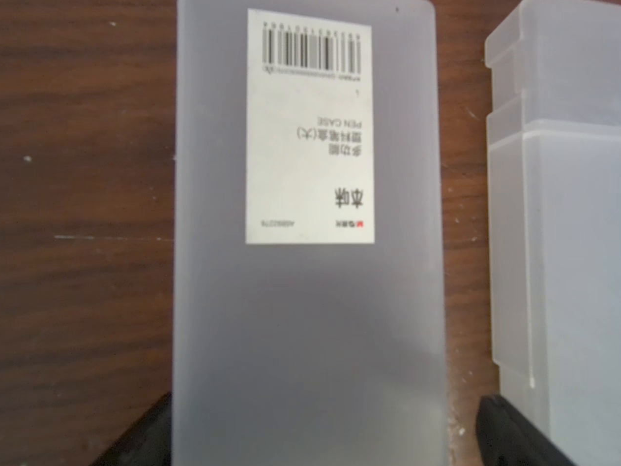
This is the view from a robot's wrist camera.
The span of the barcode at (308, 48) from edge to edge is 10mm.
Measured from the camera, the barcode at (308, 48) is 86mm away.
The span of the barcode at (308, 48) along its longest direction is 26mm.
